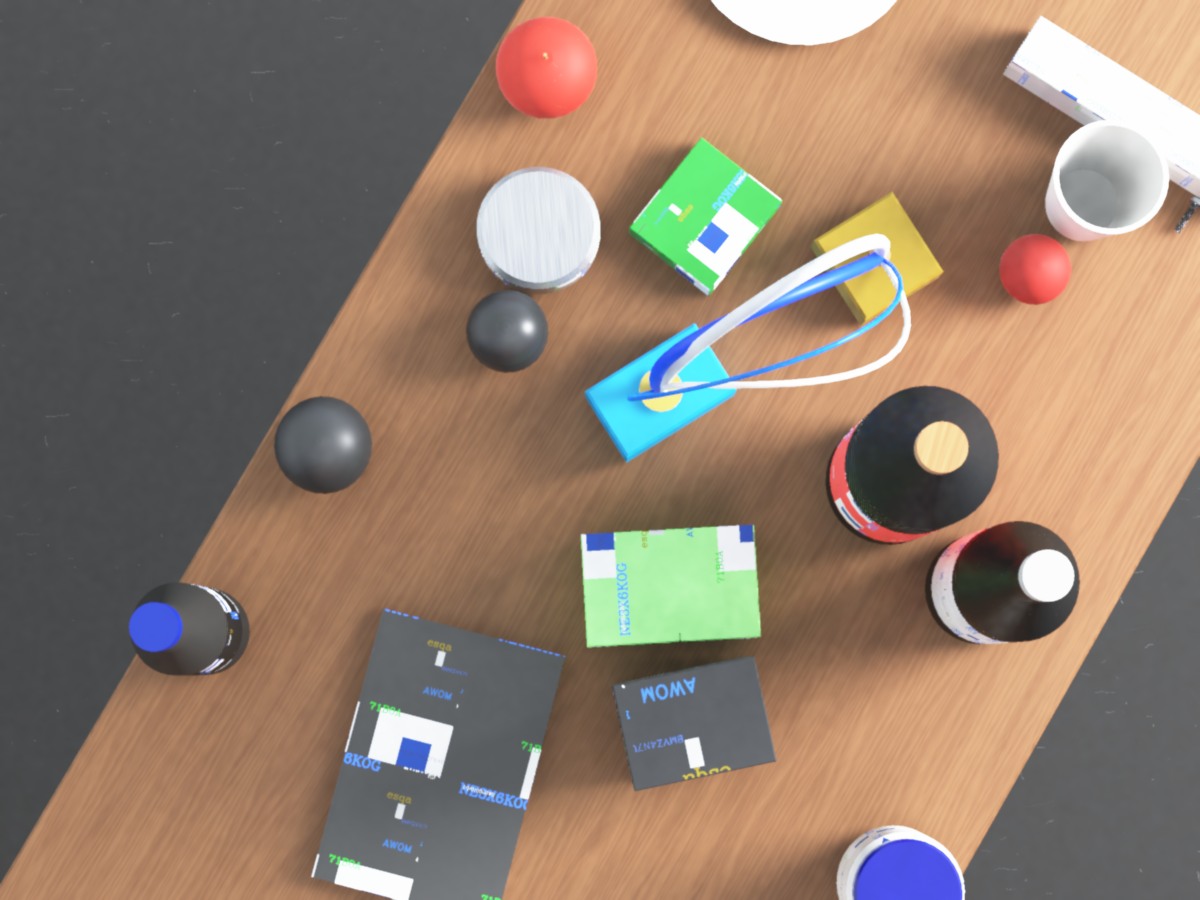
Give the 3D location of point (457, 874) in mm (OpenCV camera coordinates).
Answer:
(-97, 290, 1929)

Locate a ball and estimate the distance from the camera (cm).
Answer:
(323,445), 189.7 cm

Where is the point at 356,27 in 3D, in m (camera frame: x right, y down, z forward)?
(-0.236, -0.410, 2.736)

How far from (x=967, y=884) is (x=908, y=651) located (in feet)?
2.565

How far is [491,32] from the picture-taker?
2.736m

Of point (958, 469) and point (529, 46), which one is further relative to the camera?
point (529, 46)

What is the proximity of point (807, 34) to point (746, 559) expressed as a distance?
1.229 ft

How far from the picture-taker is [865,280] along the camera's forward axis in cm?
193.7

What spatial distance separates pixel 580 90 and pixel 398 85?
0.826 meters

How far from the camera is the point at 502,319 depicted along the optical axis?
6.279 feet

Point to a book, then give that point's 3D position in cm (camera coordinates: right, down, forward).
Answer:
(438, 763), at (-11.1, 21.5, 193.5)

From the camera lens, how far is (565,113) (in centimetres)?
194.7

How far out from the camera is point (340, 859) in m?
1.930

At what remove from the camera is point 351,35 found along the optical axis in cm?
273.6

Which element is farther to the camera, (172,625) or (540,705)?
(540,705)

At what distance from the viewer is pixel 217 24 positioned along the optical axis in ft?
8.978

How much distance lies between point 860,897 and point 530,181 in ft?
1.751

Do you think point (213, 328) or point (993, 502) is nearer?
point (993, 502)

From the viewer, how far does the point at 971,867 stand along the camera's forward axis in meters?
2.674
